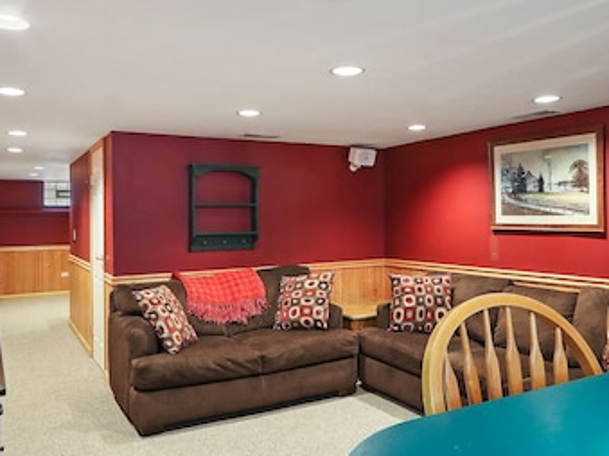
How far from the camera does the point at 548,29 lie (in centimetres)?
227

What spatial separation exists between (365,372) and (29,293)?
828 cm

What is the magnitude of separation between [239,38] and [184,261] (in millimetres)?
3138

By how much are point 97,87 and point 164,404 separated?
202cm

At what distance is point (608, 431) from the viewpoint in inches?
35.9

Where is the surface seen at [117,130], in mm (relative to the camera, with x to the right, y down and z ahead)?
(-1568, -832, 4797)

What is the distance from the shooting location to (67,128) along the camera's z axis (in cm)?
478

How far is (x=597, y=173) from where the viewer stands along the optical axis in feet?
13.2

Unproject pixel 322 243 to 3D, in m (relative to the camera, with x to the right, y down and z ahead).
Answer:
(0.19, 0.15, 5.94)

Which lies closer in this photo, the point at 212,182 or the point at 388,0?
the point at 388,0

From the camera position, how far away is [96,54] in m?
2.58

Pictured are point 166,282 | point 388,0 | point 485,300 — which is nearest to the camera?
point 485,300

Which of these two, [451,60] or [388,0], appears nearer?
[388,0]

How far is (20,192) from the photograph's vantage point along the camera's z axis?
10760mm

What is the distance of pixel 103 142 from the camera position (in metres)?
5.25

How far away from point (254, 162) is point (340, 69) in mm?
2759

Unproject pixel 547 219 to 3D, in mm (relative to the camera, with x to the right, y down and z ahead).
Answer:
(1901, -70, 4424)

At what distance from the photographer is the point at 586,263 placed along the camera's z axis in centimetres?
418

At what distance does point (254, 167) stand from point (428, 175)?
173cm

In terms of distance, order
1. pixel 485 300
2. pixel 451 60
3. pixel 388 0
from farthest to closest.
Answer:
pixel 451 60 → pixel 388 0 → pixel 485 300

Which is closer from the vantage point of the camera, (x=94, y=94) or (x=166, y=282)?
(x=94, y=94)

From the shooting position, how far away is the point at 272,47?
8.15 ft

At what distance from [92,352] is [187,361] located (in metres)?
2.43
